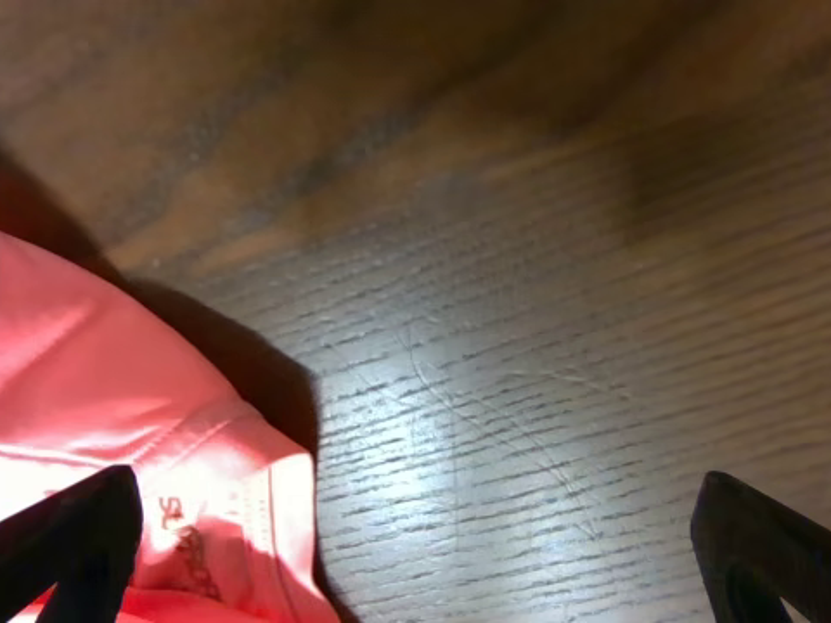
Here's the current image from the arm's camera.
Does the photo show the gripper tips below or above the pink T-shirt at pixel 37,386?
below

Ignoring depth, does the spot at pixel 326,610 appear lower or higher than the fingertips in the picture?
lower

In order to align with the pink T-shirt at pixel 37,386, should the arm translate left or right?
left

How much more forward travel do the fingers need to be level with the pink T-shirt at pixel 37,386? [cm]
3.6 cm

